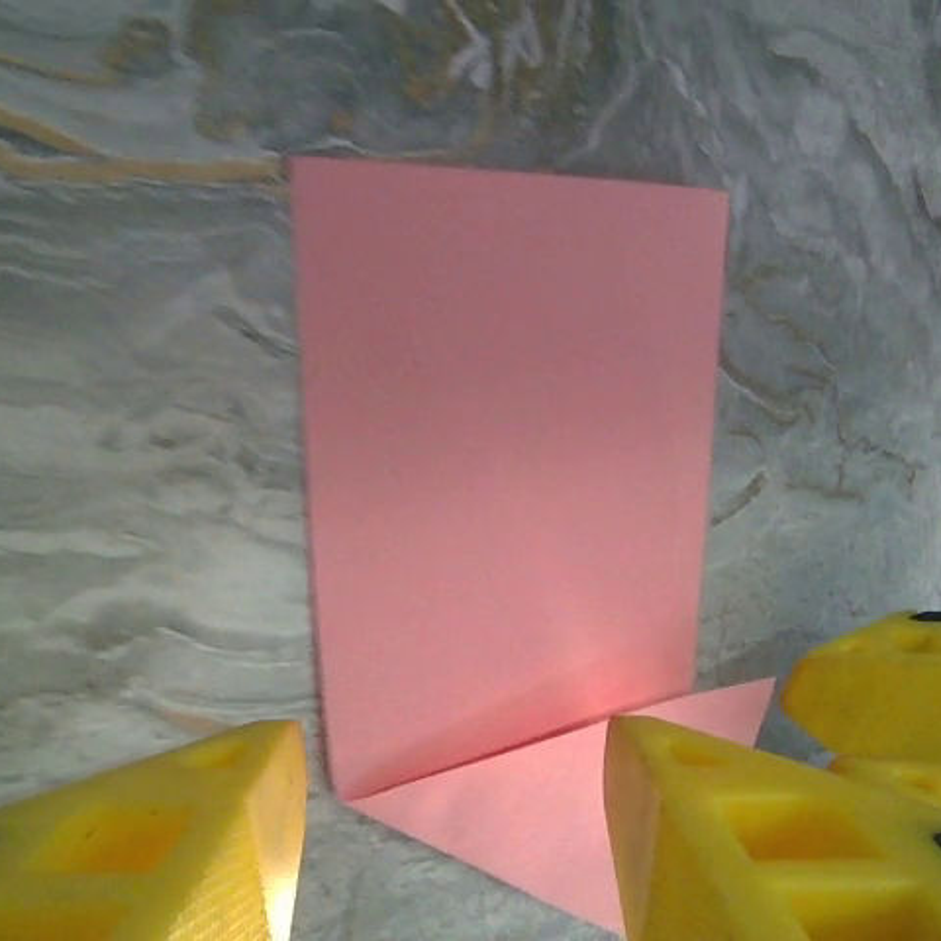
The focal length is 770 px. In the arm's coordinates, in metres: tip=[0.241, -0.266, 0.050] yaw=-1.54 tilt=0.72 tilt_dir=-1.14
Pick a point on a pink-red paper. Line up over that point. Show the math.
Pink-red paper: pixel (512, 328)
Spot straight below the gripper: (304, 659)
Error right in the image ≈ 0.042 m
Error up in the image ≈ 0.051 m
Image right, in the arm's axes = (cos(yaw), sin(yaw)) = (cos(-1.54), sin(-1.54)) = (0.031, -1.000)
Image up, in the arm's axes = (-sin(yaw), cos(yaw)) = (1.000, 0.031)
Move = error right × image right + error up × image up = 0.042 × (0.031, -1.000) + 0.051 × (1.000, 0.031) = (0.052, -0.040) m
Target = tip + move = (0.241, -0.266) + (0.052, -0.040) = (0.293, -0.306) m
Distance to move = √(0.052² + (-0.040)²) = 0.066 m
Lined up to begin with (within 0.02 m)? 0.066 ≥ 0.02, so no
